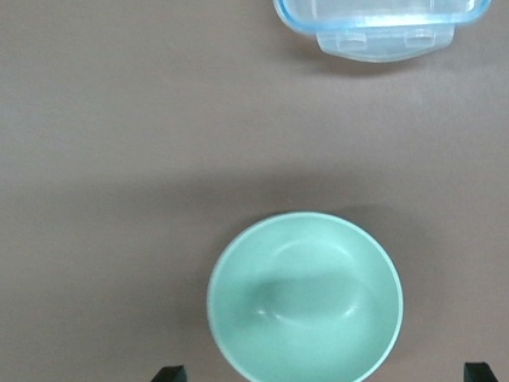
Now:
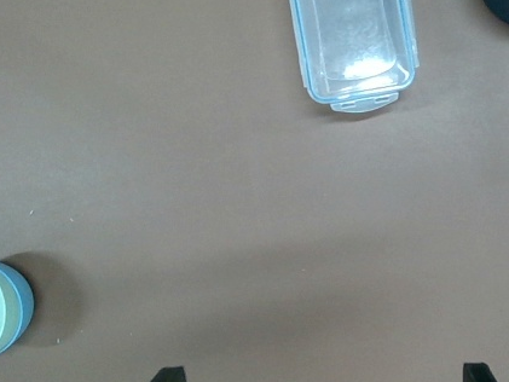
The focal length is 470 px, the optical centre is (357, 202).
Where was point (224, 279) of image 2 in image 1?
[102, 325]
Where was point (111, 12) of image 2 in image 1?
out of view
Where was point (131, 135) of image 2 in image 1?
out of view
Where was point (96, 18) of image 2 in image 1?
out of view
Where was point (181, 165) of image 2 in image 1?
[34, 119]
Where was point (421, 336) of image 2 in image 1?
out of view
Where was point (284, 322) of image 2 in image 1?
out of view
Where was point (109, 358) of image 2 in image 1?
out of view
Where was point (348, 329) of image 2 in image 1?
out of view
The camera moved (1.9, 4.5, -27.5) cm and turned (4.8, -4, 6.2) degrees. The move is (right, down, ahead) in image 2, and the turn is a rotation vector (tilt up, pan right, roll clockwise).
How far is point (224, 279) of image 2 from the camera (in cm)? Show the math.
In image 1: (102, 325)
Lens distortion: small
Corrected for the turn = (102, 325) rotated by (-4.8, 4, -6.2) degrees = (153, 388)
Parallax in y = 388 - 279 = 109 px
Pixels from centre = 388 - 202 = 186 px
Depth = (focal length * move down - pixels from centre * move ahead) / parallax = (470 * 4.5 - 186 * (-27.5)) / 109 = (2115 - (-5115)) / 109 = 7230 / 109 = 66.3 cm
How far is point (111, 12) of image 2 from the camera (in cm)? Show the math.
In image 1: out of view, so can't triangulate
Depth by eye ~ 63.4 cm
